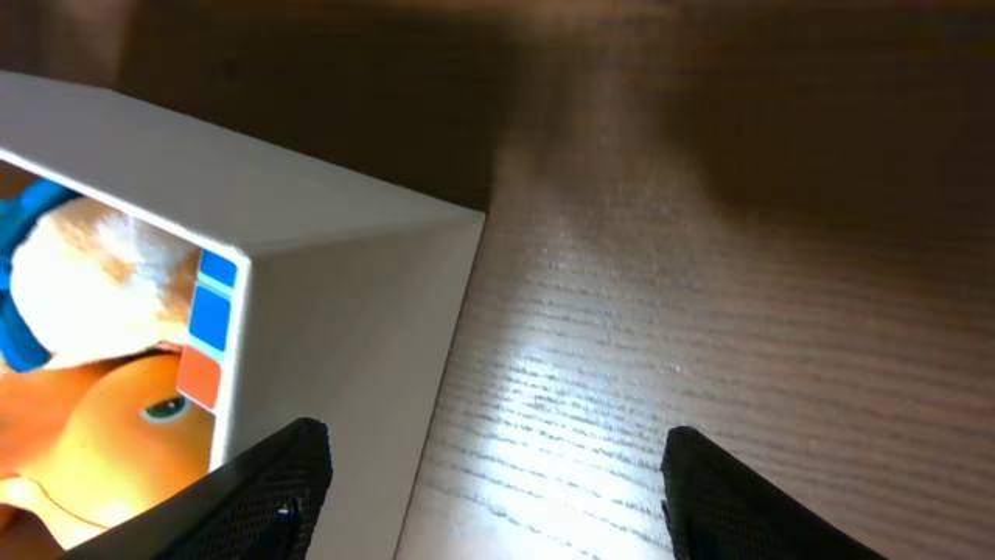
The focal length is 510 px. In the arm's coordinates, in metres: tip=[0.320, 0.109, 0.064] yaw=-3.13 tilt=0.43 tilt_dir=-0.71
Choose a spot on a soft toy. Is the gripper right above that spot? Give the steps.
Soft toy: pixel (104, 445)
Where the gripper would land: (570, 351)
Gap right in the picture ≈ -0.122 m
Gap up in the picture ≈ -0.023 m
Picture right, in the arm's axes = (cos(yaw), sin(yaw)) = (cos(-3.13), sin(-3.13)) = (-1.000, -0.012)
Picture up, in the arm's axes = (-sin(yaw), cos(yaw)) = (0.012, -1.000)
Move = gap right · picture right + gap up · picture up = -0.122 · (-1.000, -0.012) + (-0.023) · (0.012, -1.000) = (0.122, 0.024) m
New position = tip + move = (0.320, 0.109) + (0.122, 0.024) = (0.442, 0.133) m
Length of the move = √(0.122² + 0.024²) = 0.124 m
Lined up (within 0.02 m)? 0.124 ≥ 0.02, so no
